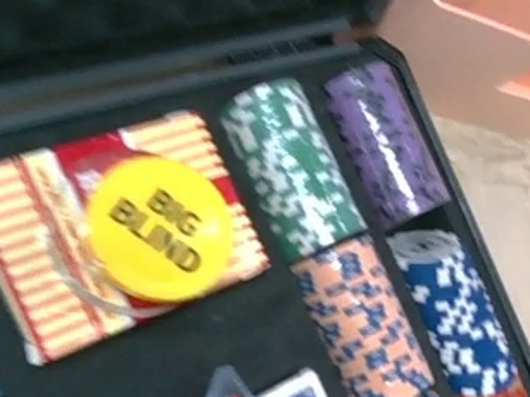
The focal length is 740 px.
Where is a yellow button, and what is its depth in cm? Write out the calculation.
Pixel: (161, 230)
Opposite edges: (159, 157), (159, 301)
Size in pixels = 301 - 157 = 144 px
True size ≈ 5.0 cm
Depth = focal length * true size / size in pixels = 740 * 5.0 / 144 = 25.7 cm
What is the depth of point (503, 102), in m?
0.424
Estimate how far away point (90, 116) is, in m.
0.264
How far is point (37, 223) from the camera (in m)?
0.239
